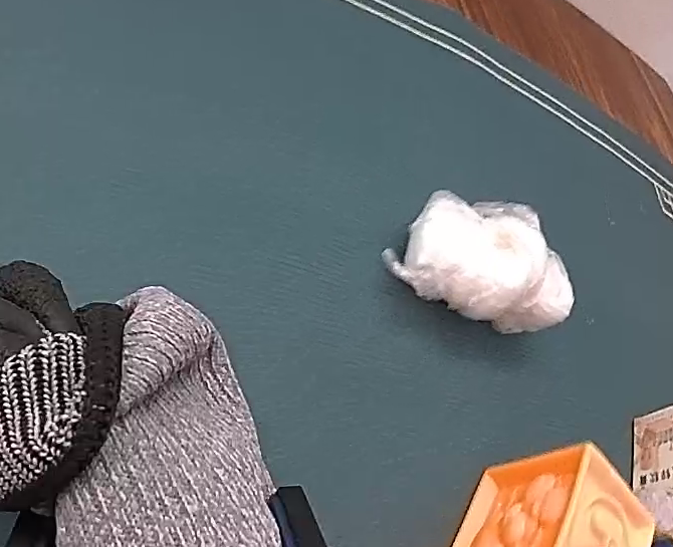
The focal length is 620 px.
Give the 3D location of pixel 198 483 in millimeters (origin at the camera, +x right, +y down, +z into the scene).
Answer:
(-21, 33, 91)

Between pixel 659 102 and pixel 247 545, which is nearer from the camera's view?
pixel 247 545

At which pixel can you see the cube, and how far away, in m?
(539, 540), 0.177 m

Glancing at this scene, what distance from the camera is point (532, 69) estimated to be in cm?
41.8

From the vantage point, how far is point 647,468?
28.4cm

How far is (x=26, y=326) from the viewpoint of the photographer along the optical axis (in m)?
0.10

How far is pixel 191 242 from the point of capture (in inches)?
8.03

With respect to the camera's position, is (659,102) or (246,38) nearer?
(246,38)

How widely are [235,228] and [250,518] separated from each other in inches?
5.43

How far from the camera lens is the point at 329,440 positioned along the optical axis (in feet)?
0.66

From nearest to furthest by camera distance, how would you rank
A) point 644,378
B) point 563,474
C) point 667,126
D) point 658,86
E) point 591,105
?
point 563,474
point 644,378
point 591,105
point 667,126
point 658,86

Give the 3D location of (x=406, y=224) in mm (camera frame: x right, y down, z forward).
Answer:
(30, -21, 265)

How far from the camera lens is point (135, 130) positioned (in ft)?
0.70

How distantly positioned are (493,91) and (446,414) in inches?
8.63

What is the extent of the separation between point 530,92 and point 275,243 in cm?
26.0

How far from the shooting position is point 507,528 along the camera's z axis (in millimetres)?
194

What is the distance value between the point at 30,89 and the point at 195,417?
0.519ft

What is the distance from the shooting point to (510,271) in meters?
0.24
